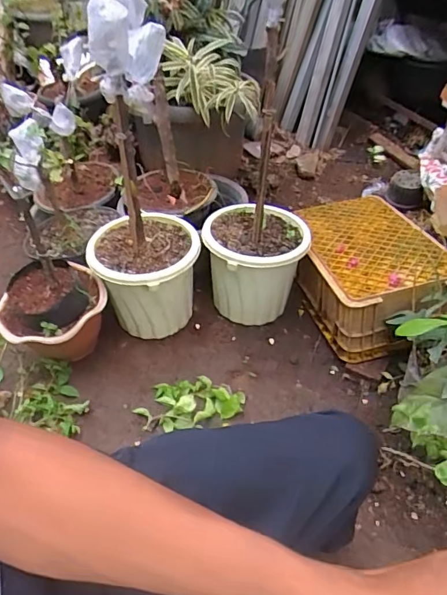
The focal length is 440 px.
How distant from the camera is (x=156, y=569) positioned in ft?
0.77

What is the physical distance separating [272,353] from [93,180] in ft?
2.60

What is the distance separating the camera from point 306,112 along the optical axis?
6.611 feet

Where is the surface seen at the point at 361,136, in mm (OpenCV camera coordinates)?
(639, -749, 2043)

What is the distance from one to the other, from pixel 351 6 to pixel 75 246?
59.13 inches

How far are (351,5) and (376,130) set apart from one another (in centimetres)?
52.5

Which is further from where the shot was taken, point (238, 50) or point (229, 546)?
point (238, 50)

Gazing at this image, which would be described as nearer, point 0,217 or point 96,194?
point 96,194

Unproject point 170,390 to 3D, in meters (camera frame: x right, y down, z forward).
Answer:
(-0.123, 0.214, 1.014)

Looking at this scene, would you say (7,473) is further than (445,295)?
No

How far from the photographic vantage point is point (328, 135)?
1944 mm

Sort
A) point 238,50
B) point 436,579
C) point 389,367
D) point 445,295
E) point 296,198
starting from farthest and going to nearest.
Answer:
point 296,198 → point 238,50 → point 389,367 → point 445,295 → point 436,579

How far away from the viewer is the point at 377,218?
1.23m

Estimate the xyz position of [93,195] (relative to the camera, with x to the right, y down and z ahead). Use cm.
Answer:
(-41.2, -32.4, 139.3)

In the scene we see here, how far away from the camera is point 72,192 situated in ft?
4.57

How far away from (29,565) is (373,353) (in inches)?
37.20

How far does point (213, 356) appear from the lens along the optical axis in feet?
3.64

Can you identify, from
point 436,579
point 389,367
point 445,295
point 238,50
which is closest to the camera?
point 436,579

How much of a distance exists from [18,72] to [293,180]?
1.44 metres

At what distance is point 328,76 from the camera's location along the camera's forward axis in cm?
195.0

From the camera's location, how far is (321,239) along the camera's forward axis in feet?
3.88

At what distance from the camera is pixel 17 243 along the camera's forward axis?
151.3cm

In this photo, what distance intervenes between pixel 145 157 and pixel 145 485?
5.367 feet
